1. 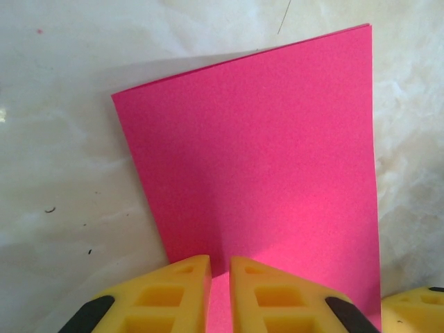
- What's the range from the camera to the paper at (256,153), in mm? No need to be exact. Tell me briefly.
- Estimated at 90 mm.
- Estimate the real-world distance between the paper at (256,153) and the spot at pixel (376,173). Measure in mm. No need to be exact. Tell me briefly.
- Looks like 68 mm.
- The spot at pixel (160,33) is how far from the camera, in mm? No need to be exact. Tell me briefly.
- 68 mm.
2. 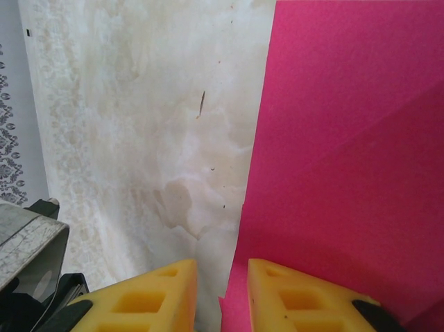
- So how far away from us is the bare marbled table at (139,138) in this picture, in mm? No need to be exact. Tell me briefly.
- About 161 mm from the camera.
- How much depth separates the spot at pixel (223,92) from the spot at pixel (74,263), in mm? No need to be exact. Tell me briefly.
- 319 mm farther.
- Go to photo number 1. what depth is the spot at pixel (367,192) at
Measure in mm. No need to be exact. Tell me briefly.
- I'd estimate 123 mm.
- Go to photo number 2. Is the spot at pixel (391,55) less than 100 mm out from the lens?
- Yes.
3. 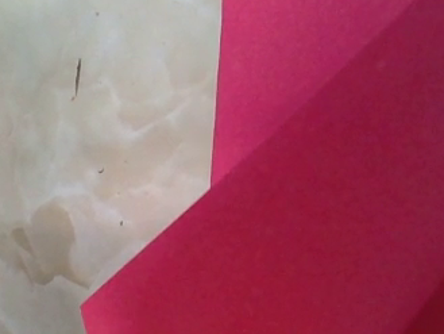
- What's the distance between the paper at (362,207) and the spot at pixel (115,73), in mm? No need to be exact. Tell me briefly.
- Roughly 75 mm.
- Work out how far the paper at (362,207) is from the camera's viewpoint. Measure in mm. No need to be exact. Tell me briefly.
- About 87 mm from the camera.
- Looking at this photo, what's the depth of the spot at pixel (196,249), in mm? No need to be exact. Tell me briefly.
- The spot at pixel (196,249) sits about 92 mm away.
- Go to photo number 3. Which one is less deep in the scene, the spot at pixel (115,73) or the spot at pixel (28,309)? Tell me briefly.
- the spot at pixel (115,73)
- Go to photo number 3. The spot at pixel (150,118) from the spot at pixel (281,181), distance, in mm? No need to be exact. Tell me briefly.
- Close to 50 mm.
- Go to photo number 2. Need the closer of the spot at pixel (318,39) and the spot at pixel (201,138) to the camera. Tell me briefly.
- Pretty sure it's the spot at pixel (318,39).
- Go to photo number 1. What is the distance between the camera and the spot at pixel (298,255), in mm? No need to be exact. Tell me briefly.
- I'd say 112 mm.
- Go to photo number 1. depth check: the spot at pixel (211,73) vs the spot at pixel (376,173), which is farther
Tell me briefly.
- I think the spot at pixel (376,173).
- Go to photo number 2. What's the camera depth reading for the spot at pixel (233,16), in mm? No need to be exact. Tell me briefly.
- Estimated at 89 mm.
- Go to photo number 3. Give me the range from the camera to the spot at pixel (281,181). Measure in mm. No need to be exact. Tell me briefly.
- 89 mm, roughly.
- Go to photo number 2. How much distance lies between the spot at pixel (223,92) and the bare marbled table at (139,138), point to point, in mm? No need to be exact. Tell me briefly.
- I'd say 80 mm.
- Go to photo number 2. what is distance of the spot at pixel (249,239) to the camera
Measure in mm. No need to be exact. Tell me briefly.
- Around 98 mm.
